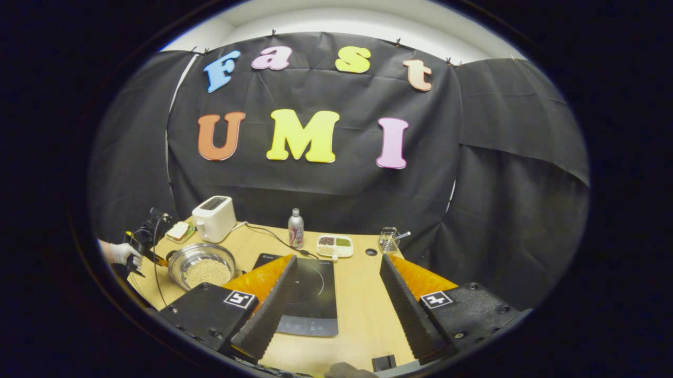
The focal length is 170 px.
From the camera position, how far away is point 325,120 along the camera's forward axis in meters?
0.733

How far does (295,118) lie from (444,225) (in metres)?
1.081

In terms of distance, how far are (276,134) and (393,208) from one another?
74.2cm

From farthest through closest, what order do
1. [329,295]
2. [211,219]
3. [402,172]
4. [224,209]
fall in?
[402,172], [224,209], [211,219], [329,295]

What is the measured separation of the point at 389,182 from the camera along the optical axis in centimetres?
83.9

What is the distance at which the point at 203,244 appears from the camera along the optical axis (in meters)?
0.448

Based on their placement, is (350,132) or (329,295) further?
(350,132)

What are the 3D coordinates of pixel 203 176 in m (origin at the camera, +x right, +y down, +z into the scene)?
(-0.779, -0.113, 0.752)

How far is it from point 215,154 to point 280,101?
0.466 m

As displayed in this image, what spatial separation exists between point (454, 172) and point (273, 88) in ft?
3.668

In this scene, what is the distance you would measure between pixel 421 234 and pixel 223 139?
1304 millimetres

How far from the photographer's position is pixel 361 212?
89.2 centimetres

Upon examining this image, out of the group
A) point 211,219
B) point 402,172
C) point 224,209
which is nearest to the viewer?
point 211,219

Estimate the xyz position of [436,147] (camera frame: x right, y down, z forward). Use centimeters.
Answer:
(53.3, -28.2, 77.5)

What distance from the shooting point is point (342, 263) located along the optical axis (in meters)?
0.605

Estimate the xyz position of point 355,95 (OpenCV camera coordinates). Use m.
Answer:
(0.089, -0.542, 0.696)

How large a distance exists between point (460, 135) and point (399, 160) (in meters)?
0.445

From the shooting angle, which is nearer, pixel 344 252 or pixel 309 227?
pixel 344 252

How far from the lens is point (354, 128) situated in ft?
2.462

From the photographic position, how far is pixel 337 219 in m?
0.904

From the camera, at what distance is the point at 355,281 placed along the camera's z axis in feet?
1.679

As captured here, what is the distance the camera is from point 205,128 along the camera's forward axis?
0.657 meters
